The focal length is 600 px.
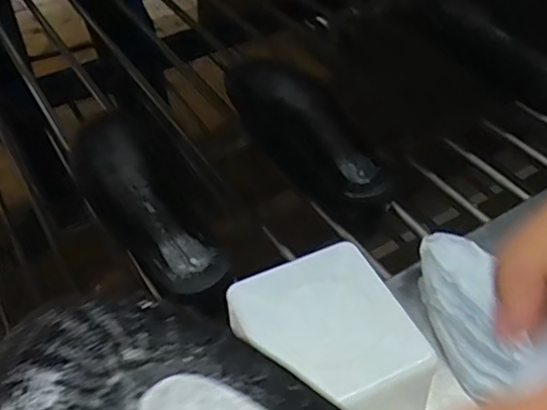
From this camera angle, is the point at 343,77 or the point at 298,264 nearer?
the point at 298,264

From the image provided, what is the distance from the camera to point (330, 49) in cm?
97.6

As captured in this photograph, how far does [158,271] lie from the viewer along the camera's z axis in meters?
0.527

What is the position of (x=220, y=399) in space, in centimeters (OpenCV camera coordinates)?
(-1.3, 4.8, 14.8)

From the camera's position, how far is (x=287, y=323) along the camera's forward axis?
36.8 cm

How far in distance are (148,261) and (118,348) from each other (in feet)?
1.297

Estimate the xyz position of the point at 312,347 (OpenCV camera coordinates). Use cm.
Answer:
(2.3, 8.4, 35.2)

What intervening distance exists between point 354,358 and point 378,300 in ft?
0.144

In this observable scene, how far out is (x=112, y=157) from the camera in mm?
611

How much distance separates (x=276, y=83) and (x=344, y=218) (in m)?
0.180

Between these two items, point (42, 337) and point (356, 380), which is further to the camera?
point (356, 380)

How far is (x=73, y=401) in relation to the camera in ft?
0.447

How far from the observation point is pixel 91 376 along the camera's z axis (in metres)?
0.141

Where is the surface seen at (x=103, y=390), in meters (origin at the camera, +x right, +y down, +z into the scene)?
(-0.039, 0.043, 0.140)

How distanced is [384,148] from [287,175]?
340mm

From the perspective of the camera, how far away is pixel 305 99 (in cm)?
67.3

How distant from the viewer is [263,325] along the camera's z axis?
1.212 ft

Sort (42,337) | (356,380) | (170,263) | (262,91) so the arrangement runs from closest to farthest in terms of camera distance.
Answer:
(42,337), (356,380), (170,263), (262,91)

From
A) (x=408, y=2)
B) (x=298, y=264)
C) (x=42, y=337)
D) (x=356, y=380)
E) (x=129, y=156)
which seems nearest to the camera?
(x=42, y=337)

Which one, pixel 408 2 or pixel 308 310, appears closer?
pixel 308 310

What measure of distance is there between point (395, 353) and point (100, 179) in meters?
0.368

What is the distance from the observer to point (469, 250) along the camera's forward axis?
470 mm
